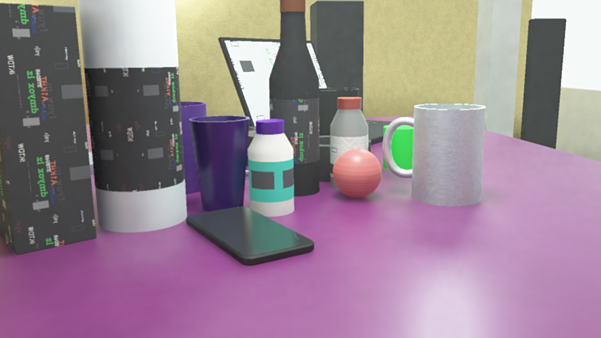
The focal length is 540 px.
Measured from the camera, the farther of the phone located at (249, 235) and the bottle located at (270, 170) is the bottle.
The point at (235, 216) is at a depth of 532 mm.
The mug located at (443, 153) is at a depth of 581 mm.
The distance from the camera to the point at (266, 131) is 552 mm.
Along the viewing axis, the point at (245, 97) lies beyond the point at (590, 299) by 731 mm.
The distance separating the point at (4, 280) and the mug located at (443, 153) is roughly 429 mm.
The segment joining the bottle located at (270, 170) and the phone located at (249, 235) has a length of 96 mm.
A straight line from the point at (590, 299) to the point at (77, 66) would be 439 mm long.
